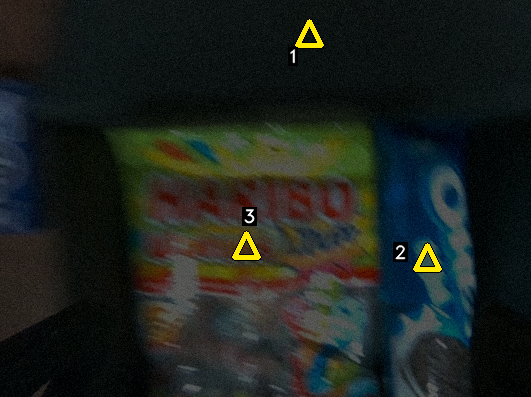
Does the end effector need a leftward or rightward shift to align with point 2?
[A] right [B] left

A

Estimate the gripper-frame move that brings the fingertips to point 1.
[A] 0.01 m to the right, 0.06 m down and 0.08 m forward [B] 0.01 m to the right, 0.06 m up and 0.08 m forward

B

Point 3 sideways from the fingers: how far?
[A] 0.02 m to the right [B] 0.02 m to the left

B

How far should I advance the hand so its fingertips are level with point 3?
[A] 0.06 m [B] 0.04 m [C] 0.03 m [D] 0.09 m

D

